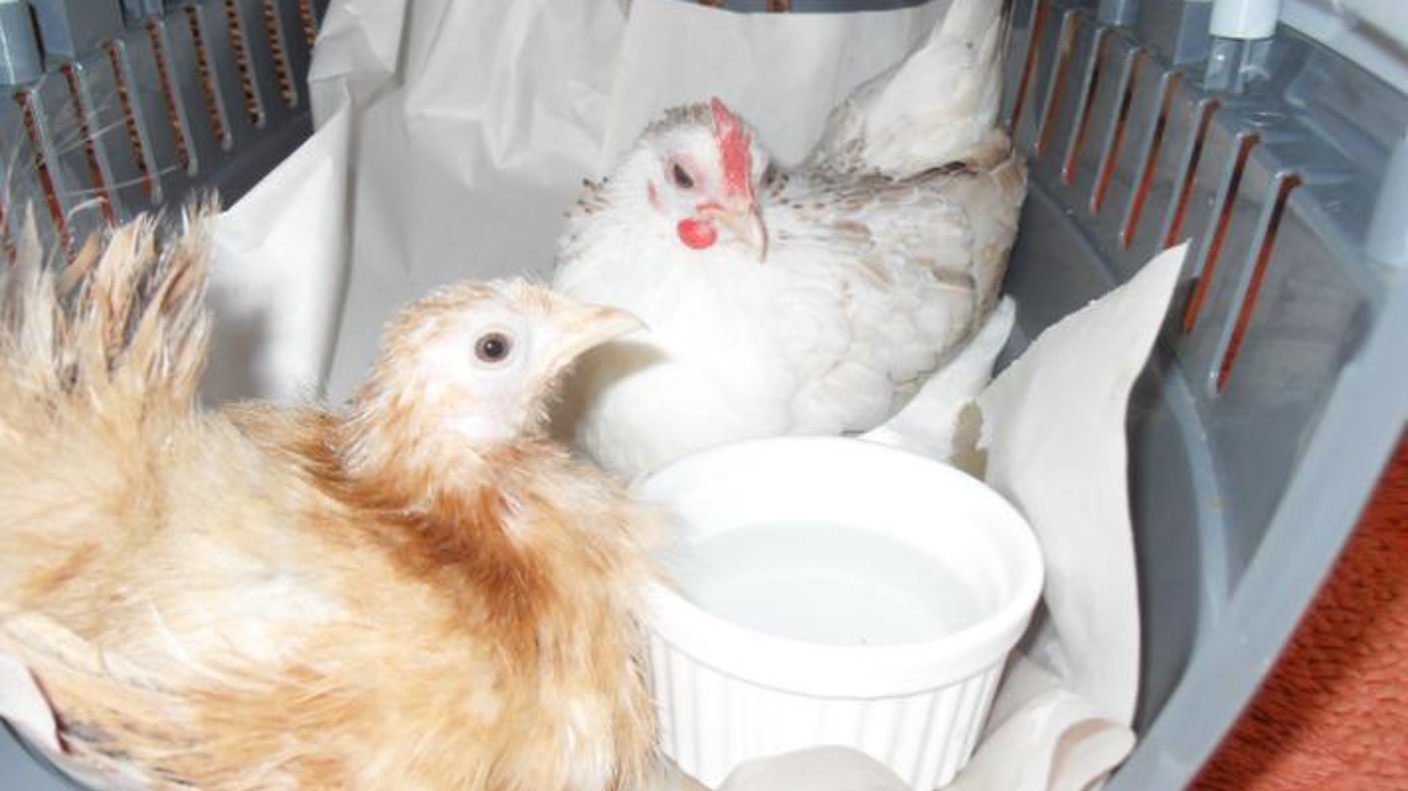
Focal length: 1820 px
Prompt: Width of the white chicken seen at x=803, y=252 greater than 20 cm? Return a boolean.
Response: false

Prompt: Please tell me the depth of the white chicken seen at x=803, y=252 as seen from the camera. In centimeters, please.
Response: roughly 49.4 cm

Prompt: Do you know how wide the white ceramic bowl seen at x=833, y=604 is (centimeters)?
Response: roughly 8.8 cm

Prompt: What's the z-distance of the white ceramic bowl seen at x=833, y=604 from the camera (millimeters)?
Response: roughly 421 mm

